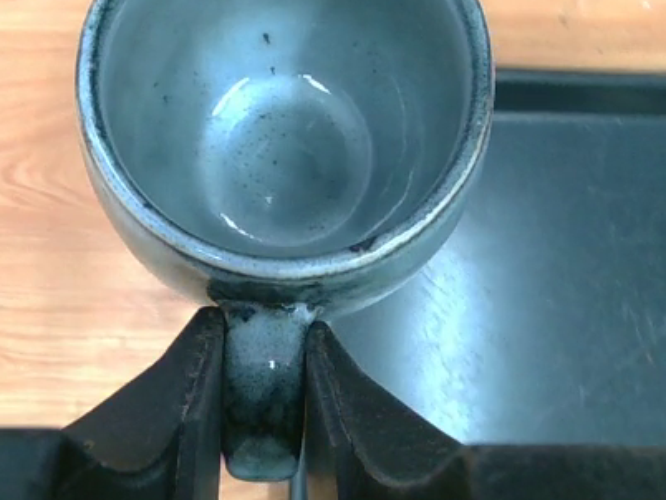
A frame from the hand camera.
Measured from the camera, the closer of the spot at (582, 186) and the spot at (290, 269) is the spot at (290, 269).
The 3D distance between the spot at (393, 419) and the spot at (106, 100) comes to 85 mm.
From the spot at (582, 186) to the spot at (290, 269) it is 227 mm.
